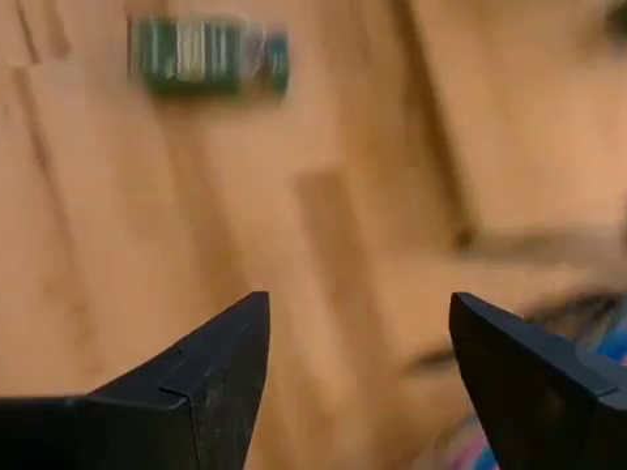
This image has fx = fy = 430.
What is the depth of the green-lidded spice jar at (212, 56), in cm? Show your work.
Actual size ≈ 10.5 cm
Endpoints: (128, 56), (288, 56)
Apparent size = 288 − 128 = 160 px
Distance = focal length × actual size / apparent size = 430 × 10.5 / 160 = 28.2 cm
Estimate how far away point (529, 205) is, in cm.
32.5
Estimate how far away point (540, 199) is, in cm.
32.6
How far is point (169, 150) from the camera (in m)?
0.318
